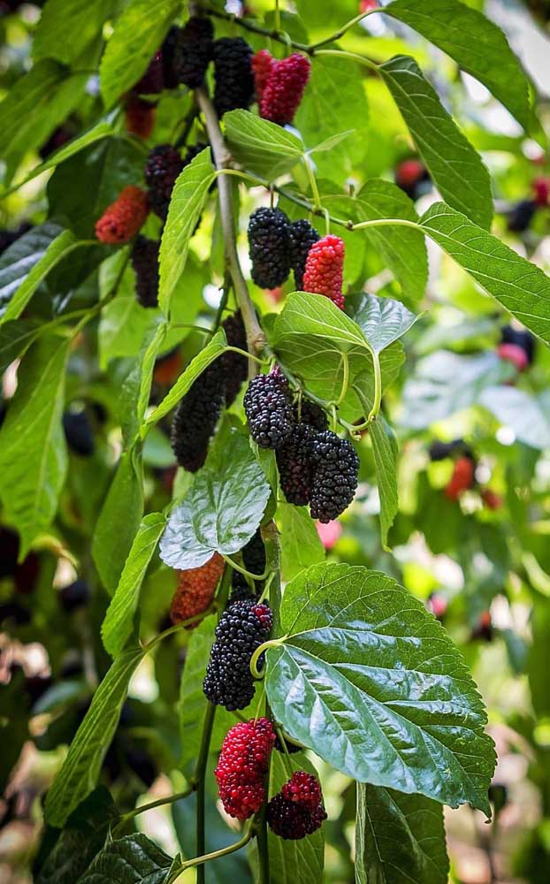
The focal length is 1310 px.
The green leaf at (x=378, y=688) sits 294 millimetres from the camera.
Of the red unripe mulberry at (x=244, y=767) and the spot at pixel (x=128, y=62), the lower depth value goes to the red unripe mulberry at (x=244, y=767).
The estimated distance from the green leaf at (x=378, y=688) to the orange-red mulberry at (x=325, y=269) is 106 millimetres.
